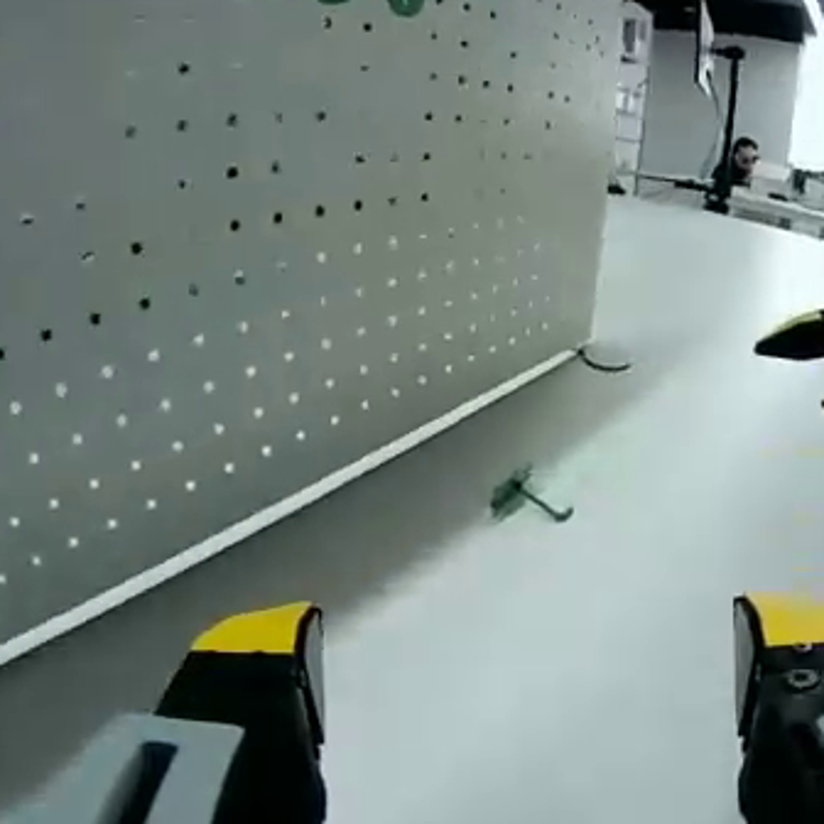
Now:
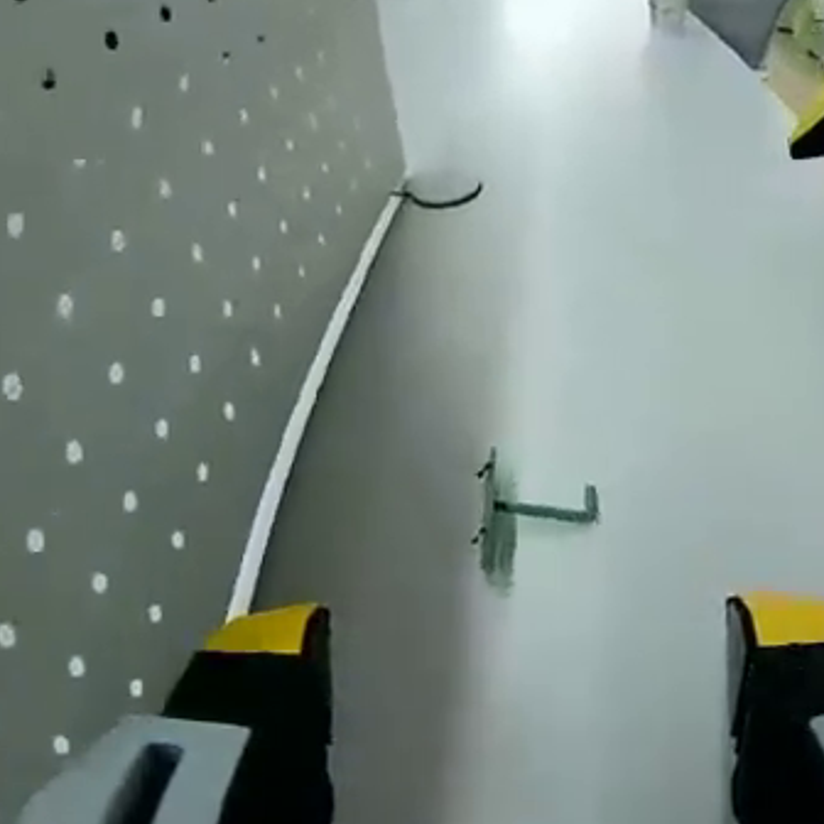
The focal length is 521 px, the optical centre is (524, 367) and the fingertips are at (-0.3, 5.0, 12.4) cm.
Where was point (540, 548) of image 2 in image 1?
[528, 516]
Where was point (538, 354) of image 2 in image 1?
[595, 448]
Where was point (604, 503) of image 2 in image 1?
[576, 517]
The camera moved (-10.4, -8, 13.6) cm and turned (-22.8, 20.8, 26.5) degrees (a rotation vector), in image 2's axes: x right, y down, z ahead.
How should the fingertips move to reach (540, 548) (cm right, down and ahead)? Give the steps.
Match in image 1: (528, 516)
Lens distortion: small
With the camera's turn undone = (528, 516) rotated by (22.8, -20.8, -26.5) degrees = (359, 339)
Disparity in y = 339 - 548 = -209 px
Pixels from centre = 339 - 367 = -28 px
Depth = (focal length * move down - pixels from centre * move ahead) / disparity = (521 * (-8) - (-28) * 13.6) / (-209) = (-4168 - (-380.8)) / (-209) = -3787.2 / (-209) = 18.1 cm
Right of the camera ≈ 0.6 cm
Down from the camera ≈ 6.6 cm
From the fingertips = (right, down, depth) - fingertips = (0.6, 6.6, 18.1) - (-0.3, 5.0, 12.4) = (0.9, 1.6, 5.7) cm
Between the fingers? no
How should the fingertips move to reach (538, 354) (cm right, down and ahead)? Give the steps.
Match in image 1: (595, 448)
Lens distortion: small
With the camera's turn undone = (595, 448) rotated by (22.8, -20.8, -26.5) degrees = (387, 246)
Disparity in x = 387 - 538 = -151 px
Pixels from centre = 387 - 524 = -137 px
Depth = (focal length * move right - pixels from centre * move ahead) / disparity = (521 * (-10.4) - (-137) * 13.6) / (-151) = (-5418.4 - (-1863.2)) / (-151) = -3555.2 / (-151) = 23.5 cm
Right of the camera = (x - centre x) * depth / focal length = (538 - 524) * 23.5 / 521 = 0.6 cm
Down from the camera = (y - centre y) * depth / focal length = (354 - 367) * 23.5 / 521 = -0.6 cm
From the fingertips = (right, down, depth) - fingertips = (0.6, -0.6, 23.5) - (-0.3, 5.0, 12.4) = (0.9, -5.6, 11.1) cm
Between the fingers? no
